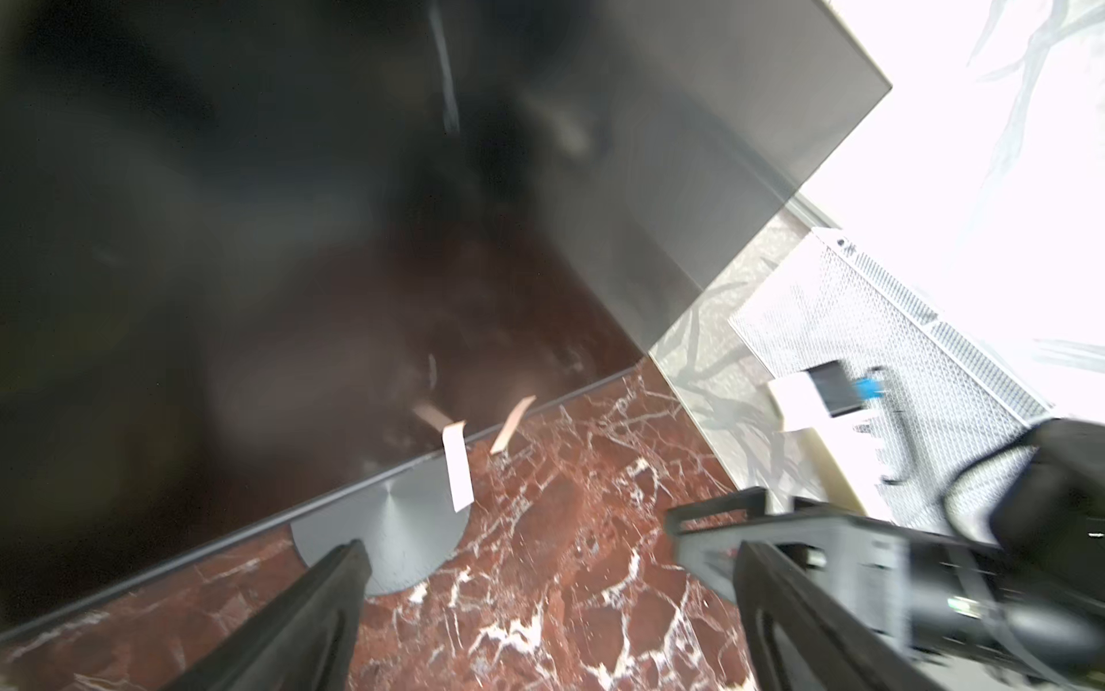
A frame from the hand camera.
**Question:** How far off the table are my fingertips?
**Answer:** 410 millimetres

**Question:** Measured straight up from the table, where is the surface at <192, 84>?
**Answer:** 455 millimetres

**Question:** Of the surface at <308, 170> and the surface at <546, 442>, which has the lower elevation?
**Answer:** The surface at <546, 442>

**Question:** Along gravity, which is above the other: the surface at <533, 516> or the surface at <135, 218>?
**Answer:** The surface at <135, 218>

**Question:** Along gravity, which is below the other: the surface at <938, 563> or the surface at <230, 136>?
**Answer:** The surface at <938, 563>

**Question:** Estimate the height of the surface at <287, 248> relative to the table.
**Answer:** 411 millimetres

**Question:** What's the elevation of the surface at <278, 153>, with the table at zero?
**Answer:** 441 millimetres

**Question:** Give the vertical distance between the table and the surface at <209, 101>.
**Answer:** 452 millimetres

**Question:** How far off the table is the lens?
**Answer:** 506 millimetres

